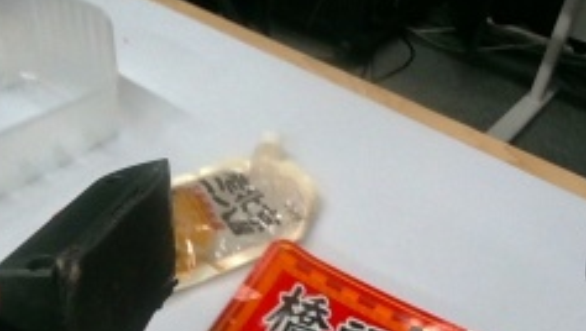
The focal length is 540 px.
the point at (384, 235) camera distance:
36.0 cm
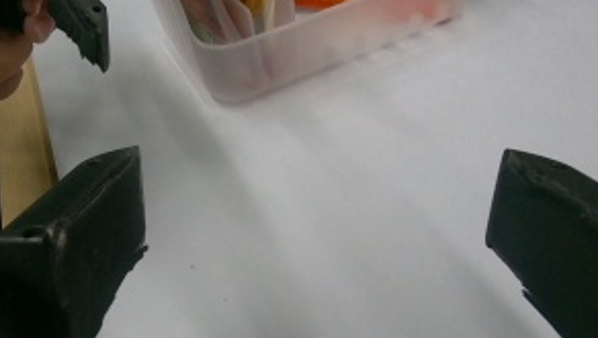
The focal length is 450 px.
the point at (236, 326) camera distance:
19.4 cm
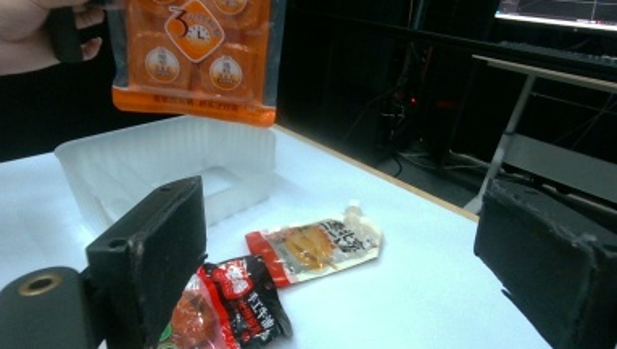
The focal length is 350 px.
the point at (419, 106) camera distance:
213.8 cm
